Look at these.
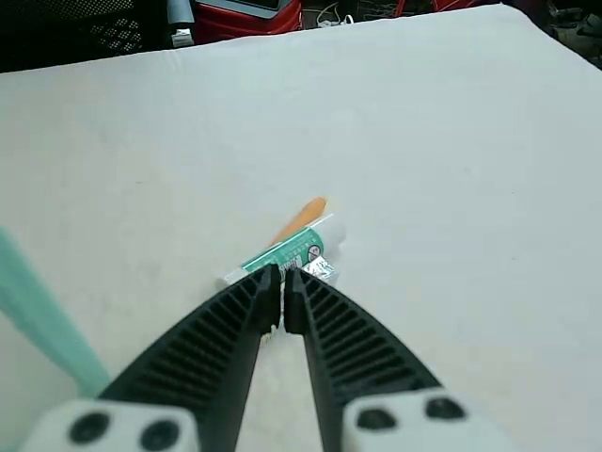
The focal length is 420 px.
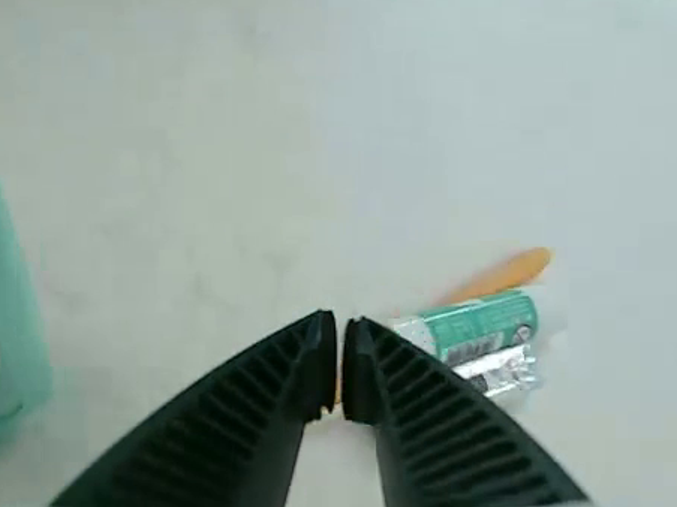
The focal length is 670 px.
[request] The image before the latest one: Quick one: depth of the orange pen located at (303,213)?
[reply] 26.9 cm
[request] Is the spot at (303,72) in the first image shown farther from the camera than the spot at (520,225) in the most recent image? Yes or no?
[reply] Yes
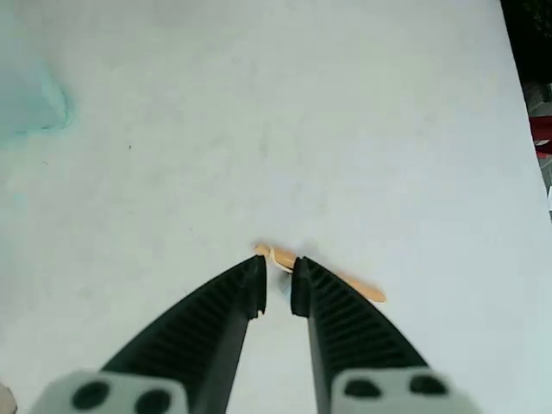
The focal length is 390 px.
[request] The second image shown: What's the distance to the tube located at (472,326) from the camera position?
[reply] 22.2 cm
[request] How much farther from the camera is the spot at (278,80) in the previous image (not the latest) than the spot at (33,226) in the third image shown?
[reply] 5.3 cm
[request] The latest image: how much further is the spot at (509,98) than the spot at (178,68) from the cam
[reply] 12.3 cm
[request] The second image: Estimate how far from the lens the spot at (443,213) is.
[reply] 27.5 cm
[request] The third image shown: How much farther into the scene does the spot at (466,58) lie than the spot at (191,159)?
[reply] 8.1 cm
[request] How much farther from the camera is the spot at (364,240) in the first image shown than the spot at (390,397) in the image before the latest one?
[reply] 15.3 cm
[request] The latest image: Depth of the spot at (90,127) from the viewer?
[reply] 24.6 cm
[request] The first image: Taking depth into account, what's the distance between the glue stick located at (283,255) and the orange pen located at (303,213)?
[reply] 6.5 cm
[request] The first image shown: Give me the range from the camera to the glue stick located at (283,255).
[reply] 20.9 cm
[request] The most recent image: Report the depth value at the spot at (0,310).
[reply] 24.2 cm
